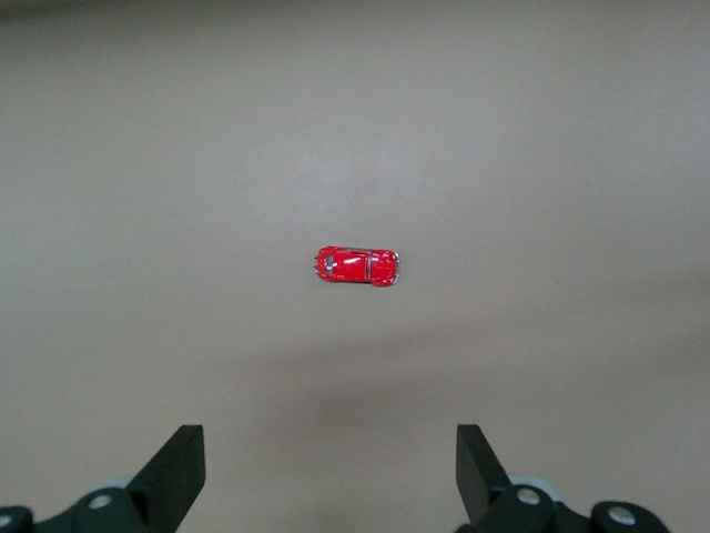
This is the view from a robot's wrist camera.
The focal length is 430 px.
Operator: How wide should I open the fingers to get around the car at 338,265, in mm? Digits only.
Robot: 42
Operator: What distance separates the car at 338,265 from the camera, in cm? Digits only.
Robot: 54.3
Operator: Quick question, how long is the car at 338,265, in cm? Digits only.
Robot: 10.6
